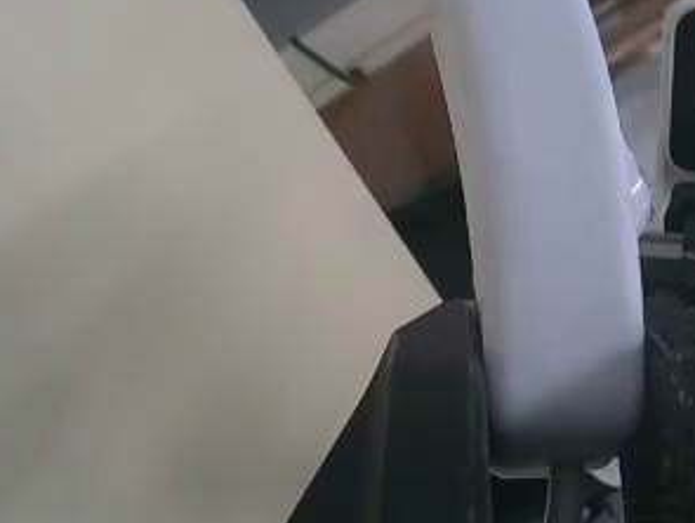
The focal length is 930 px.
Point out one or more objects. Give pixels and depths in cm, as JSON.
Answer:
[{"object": "switch", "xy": [538, 217], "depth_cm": 8.1}]

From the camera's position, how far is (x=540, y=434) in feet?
0.261

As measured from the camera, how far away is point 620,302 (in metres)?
0.079

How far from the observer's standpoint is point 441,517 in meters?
0.064

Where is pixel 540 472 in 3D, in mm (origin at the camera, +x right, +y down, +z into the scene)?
(17, 19, 83)

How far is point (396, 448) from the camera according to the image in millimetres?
69

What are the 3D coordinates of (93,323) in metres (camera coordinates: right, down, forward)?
(-0.079, 0.019, 0.304)

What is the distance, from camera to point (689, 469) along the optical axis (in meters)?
0.067

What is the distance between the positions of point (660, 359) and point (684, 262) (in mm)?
145

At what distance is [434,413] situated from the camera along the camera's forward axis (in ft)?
0.237

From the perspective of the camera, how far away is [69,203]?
1.068 feet

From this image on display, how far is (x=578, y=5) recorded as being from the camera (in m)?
0.088
